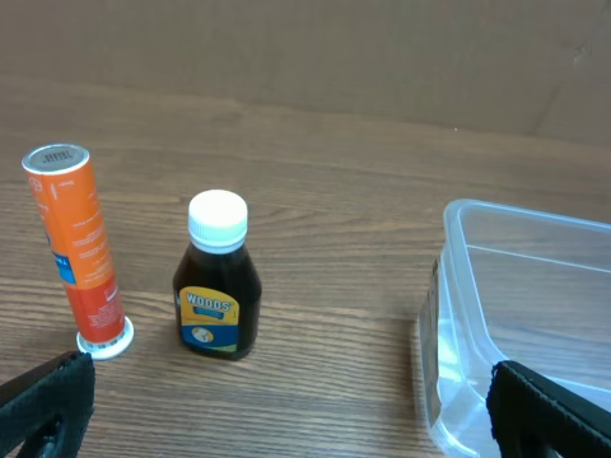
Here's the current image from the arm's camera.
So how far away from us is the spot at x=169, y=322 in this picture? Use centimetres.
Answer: 28.2
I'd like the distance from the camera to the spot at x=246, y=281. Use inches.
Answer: 9.0
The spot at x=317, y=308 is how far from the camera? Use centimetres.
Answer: 31.0
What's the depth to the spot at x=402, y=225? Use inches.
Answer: 16.0
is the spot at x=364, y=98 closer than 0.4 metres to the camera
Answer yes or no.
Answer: no
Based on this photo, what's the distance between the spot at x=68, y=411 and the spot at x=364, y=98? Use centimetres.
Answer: 56.2
